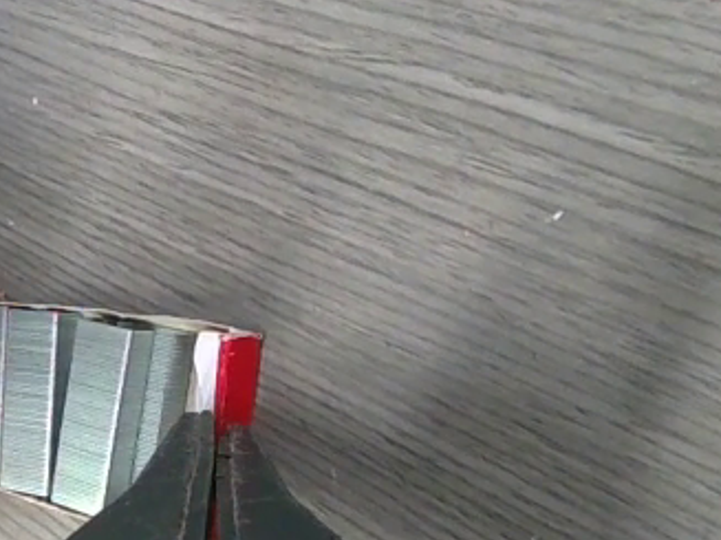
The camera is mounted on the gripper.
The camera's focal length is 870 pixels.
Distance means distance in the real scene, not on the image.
Let me check the distance from the spot at pixel x=631, y=395 to the spot at pixel x=104, y=433. No need to be exact.
They're about 0.09m apart.
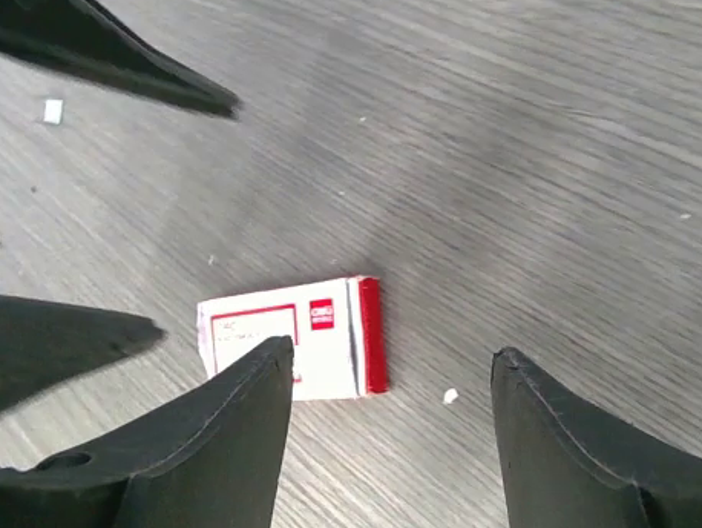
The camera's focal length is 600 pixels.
Let me check the distance from the spot at pixel x=224, y=468 to the spot at pixel x=491, y=519. No need to be exact.
They're about 0.11m apart.
